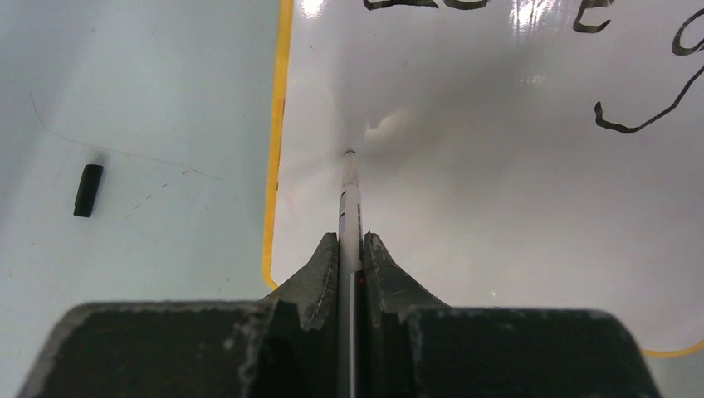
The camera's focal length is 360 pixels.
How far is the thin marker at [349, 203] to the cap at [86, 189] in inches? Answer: I get 9.4 inches.
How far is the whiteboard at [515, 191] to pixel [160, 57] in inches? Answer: I get 11.7 inches.
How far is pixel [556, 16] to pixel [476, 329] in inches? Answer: I get 6.3 inches.
